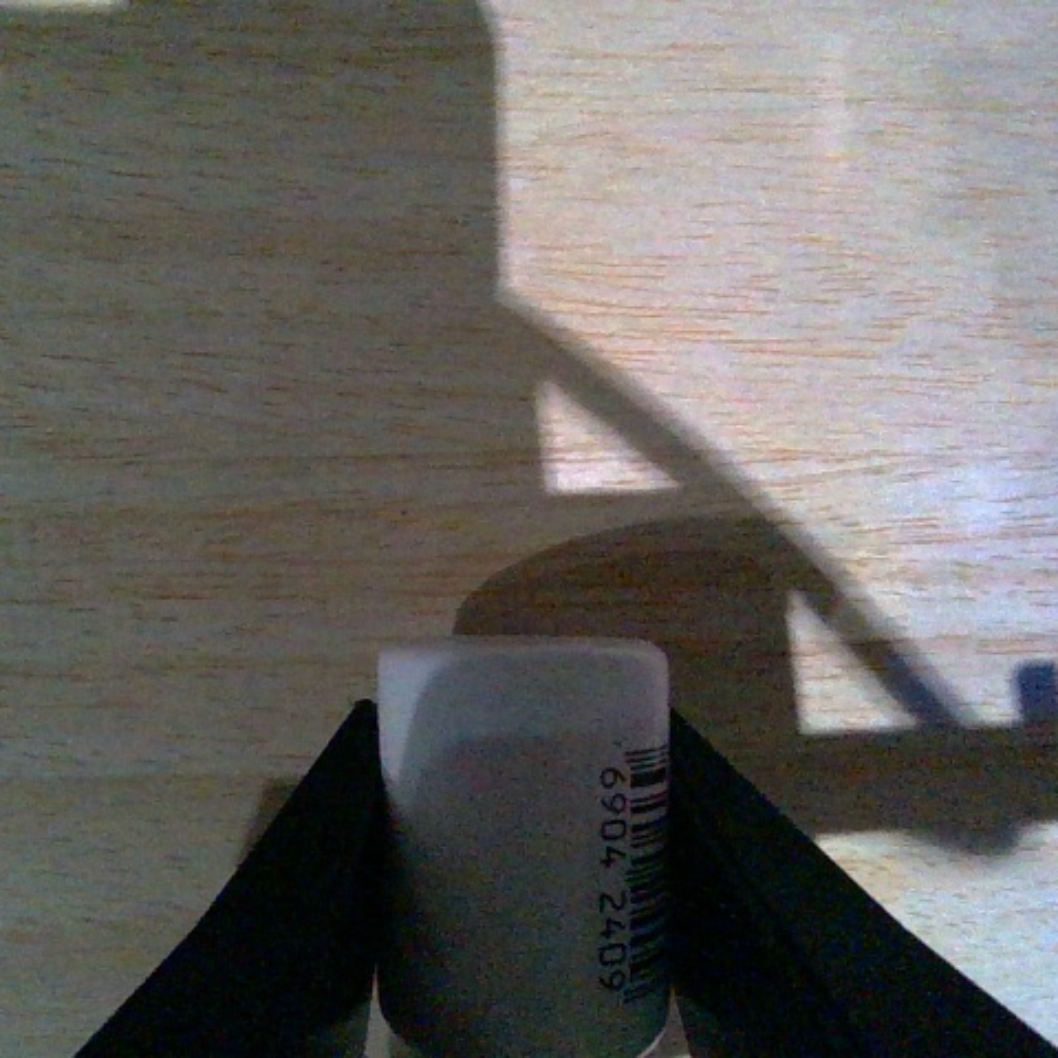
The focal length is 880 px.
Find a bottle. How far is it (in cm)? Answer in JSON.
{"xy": [525, 748], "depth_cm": 8.1}
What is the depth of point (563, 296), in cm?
10.9
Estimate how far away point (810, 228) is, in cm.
11.0
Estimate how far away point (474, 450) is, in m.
0.108
